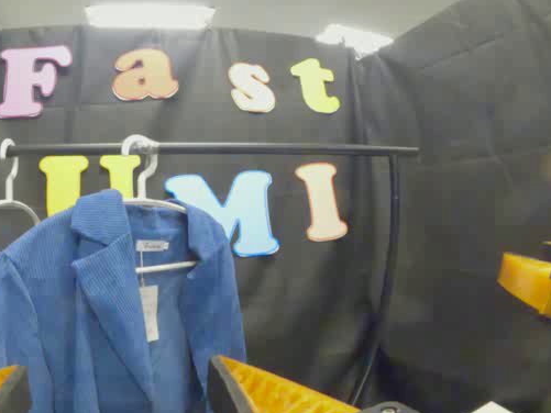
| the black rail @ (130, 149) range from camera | 42.7 cm |
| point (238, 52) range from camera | 119.4 cm |
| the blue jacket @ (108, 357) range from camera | 34.3 cm |
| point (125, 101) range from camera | 107.7 cm |
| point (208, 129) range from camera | 112.7 cm |
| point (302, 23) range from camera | 304.3 cm |
